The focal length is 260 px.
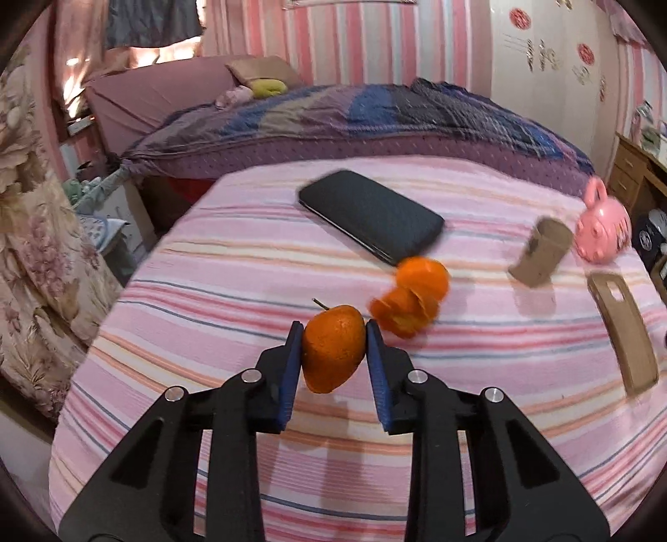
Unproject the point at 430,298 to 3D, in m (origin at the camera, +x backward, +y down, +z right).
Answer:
(-0.156, 0.021, 0.062)

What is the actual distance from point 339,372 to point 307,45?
2.901 meters

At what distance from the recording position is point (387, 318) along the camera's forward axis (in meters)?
0.155

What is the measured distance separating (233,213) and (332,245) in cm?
13.6

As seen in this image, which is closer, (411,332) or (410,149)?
(411,332)

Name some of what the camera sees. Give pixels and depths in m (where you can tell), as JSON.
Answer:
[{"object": "striped worktop", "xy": [209, 292], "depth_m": 0.198}, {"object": "glossy pink mug", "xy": [603, 234]}, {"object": "brown cardboard tube", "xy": [542, 259], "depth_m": 0.160}, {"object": "matte tan phone case", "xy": [625, 329]}, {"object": "curled peel", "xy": [411, 302], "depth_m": 0.152}, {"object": "orange", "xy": [334, 350], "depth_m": 0.104}]

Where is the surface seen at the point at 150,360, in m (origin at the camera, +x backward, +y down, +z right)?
(-0.149, 0.072, -0.138)

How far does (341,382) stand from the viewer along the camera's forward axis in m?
0.110

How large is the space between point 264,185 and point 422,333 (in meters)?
0.271

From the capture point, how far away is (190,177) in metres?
0.883

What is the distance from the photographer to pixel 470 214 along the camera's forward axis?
9.95 inches

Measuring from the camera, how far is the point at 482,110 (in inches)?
30.59

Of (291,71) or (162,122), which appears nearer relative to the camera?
(162,122)

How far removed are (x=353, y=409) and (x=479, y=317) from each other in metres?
0.113

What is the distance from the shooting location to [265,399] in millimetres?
67

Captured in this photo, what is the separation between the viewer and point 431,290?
159mm

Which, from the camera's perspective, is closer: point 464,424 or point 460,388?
point 464,424

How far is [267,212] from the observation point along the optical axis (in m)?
0.278
